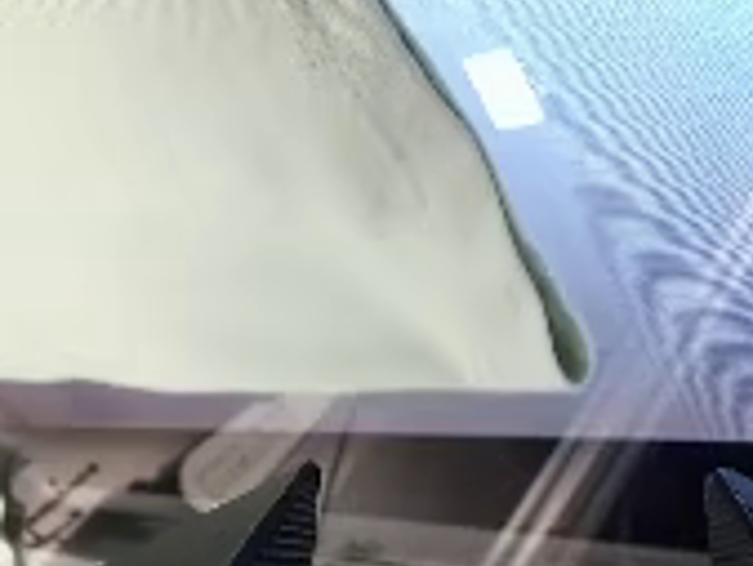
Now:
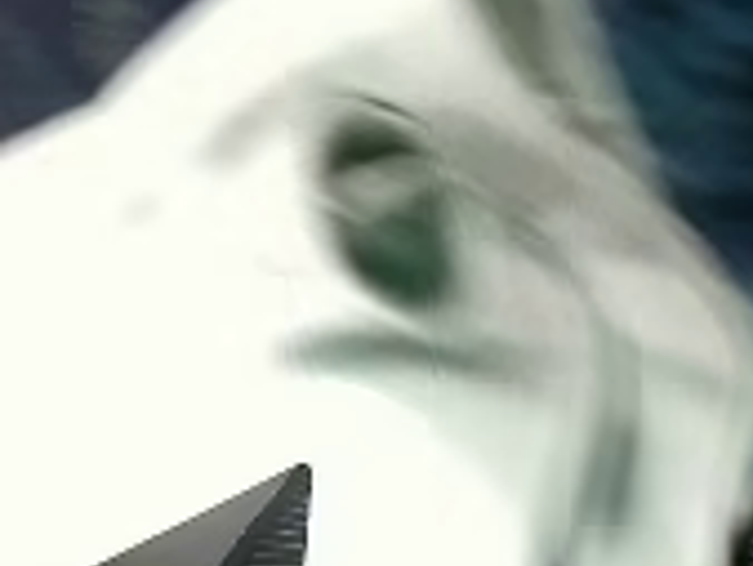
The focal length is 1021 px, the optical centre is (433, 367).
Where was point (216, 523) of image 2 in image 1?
on the gripper
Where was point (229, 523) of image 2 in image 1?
on the gripper
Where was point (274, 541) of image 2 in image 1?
on the gripper
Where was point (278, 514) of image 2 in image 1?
on the gripper
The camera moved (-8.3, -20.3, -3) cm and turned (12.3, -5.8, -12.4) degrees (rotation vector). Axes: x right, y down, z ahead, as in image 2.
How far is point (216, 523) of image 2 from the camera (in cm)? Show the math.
Match in image 1: it moves with the camera, so can't triangulate
Depth ≈ 14.7 cm
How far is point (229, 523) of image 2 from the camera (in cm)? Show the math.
Match in image 1: it moves with the camera, so can't triangulate
Depth ≈ 14.8 cm
